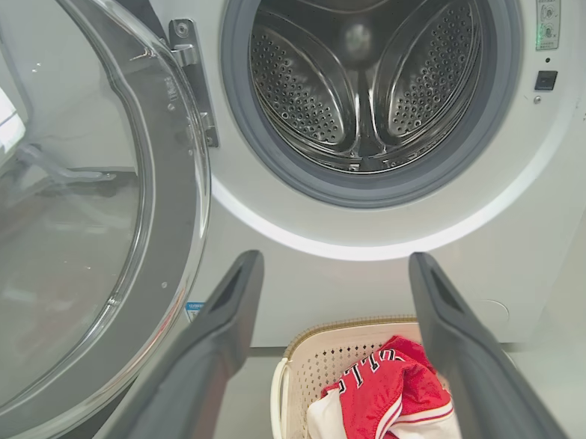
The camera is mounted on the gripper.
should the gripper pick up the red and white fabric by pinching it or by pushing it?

pinching

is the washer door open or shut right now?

the washer door is open.

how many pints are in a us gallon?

there are 8 pints in a us gallon.

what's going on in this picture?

a two-fingered gripper is in front of a front-loading washing machine, with a basket holding red and white fabric below it.

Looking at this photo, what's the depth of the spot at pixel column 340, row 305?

564 mm

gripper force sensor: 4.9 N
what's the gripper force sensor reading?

4.9 newtons

